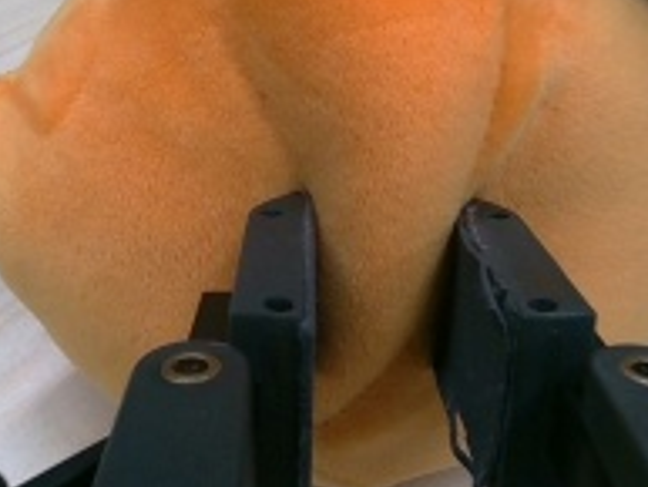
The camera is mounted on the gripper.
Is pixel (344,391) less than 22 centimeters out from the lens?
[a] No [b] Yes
b
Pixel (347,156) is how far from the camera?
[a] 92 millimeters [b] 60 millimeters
a
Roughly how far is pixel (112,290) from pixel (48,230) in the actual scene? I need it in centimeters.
1.4 centimeters
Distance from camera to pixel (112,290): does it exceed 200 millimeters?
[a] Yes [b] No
b
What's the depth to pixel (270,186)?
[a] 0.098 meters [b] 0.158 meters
a
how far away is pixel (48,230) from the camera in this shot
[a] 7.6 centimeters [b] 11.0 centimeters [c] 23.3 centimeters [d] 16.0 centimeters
b
